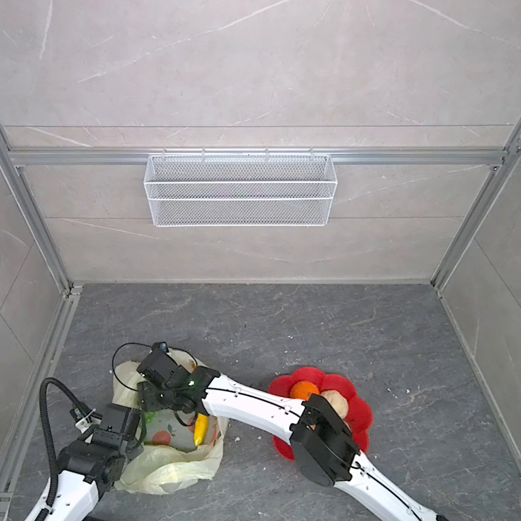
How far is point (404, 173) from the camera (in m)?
0.985
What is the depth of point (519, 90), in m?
0.836
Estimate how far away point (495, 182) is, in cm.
97.1
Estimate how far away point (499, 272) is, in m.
1.012
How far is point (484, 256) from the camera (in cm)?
106.3
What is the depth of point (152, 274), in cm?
123.9
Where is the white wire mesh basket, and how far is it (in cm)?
(178, 195), 95.2 cm
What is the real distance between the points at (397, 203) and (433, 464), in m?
0.657
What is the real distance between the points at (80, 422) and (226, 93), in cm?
73.4
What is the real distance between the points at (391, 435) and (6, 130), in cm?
113.7
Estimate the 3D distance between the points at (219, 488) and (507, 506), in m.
0.605
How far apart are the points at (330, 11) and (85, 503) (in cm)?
92.6
